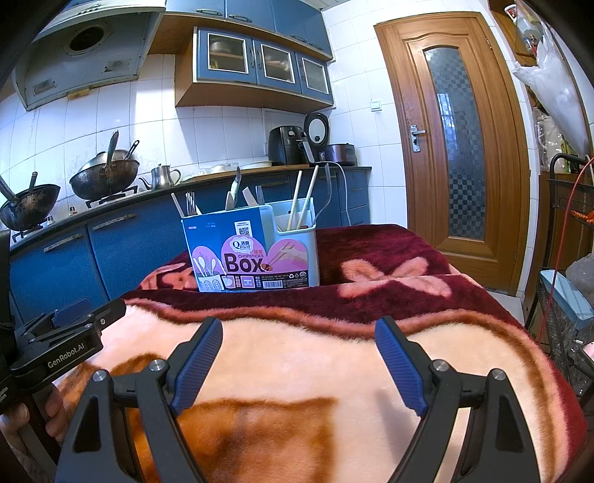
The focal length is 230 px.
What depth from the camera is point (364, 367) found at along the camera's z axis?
0.501 feet

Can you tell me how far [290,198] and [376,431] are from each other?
999 millimetres

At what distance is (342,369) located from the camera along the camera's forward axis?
0.155 m

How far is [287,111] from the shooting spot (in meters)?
1.502

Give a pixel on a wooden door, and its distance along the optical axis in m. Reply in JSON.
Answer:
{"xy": [453, 141], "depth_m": 1.001}

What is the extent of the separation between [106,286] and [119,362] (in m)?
0.533

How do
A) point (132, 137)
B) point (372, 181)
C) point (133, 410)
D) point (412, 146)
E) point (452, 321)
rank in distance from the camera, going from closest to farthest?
point (133, 410) → point (452, 321) → point (132, 137) → point (412, 146) → point (372, 181)

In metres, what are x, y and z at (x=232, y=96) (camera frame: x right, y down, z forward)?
(-0.381, -0.938, 1.036)

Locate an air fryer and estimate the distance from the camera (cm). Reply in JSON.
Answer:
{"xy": [286, 145], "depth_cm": 120.1}

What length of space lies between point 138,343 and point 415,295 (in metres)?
0.323

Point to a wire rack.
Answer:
[558, 342]

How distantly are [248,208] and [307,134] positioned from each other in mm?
1435

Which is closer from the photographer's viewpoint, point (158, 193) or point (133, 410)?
point (133, 410)

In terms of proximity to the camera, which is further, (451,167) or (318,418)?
(451,167)

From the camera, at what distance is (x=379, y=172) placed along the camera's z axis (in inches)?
56.75

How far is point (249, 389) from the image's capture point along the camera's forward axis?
14.5 cm

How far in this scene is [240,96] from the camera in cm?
106.3

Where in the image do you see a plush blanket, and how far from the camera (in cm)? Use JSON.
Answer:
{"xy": [316, 357], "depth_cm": 17.3}

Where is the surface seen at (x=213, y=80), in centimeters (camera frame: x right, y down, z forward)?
(-41.1, -86.4, 79.8)

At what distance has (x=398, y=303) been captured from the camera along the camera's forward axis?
0.732ft

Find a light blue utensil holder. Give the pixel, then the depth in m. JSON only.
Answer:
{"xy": [253, 253], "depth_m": 0.283}

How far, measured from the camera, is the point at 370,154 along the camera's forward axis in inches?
56.56
